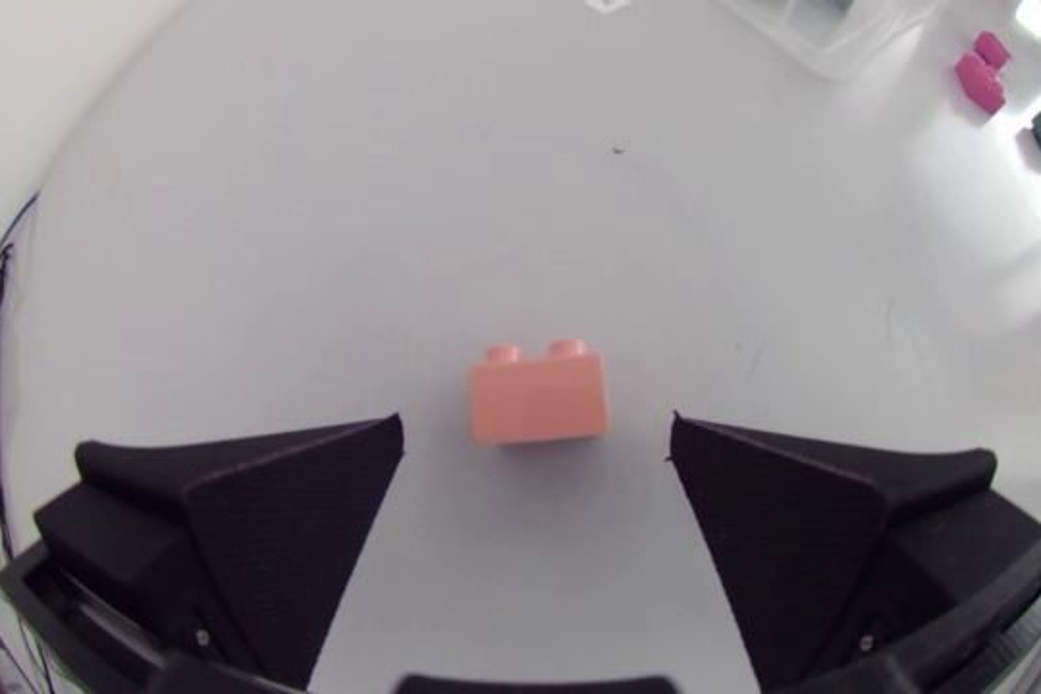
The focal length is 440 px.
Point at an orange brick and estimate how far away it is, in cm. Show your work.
Location: (540, 394)
Edges: (469, 398), (604, 386)
Size in pixels = sqrt((604 - 469)^2 + (398 - 386)^2) = 136 px
Real size ≈ 3.1 cm
Depth = focal length * real size / size in pixels = 440 * 3.1 / 136 = 10.0 cm
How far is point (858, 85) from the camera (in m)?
0.152
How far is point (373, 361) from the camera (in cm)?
13.7
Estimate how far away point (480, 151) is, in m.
0.154
